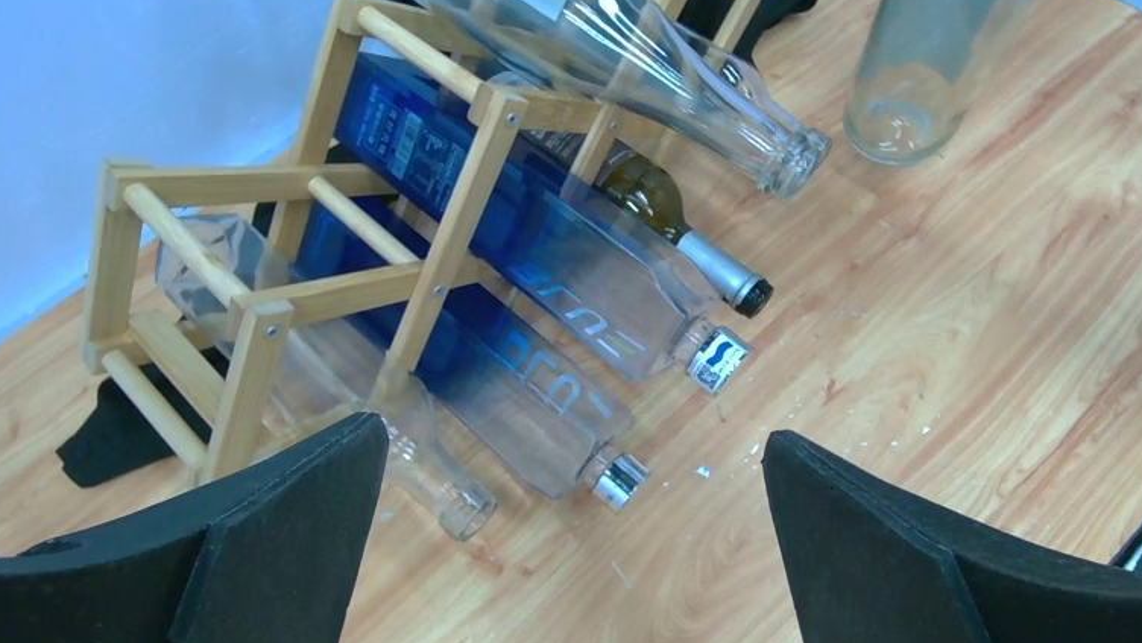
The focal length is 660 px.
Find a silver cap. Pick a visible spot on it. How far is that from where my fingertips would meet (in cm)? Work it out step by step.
Where the fingertips would meet: at (571, 433), depth ≈ 14.9 cm
Silver cap: at (623, 475), depth ≈ 39.4 cm
Ahead = object depth - fingertip depth = 39.4 - 14.9 = 24.5 cm
Right of the fingertips ≈ 3.0 cm
Down from the fingertips ≈ 5.5 cm
Total distance = √(ahead² + right² + down²) = √(24.5² + 3.0² + 5.5²) = 25.3 cm
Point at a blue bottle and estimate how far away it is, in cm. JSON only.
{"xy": [605, 275], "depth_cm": 35.9}
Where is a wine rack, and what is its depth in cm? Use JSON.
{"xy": [131, 338], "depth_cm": 37.0}
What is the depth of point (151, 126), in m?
0.544
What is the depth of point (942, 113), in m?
0.499
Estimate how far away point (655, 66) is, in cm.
32.8
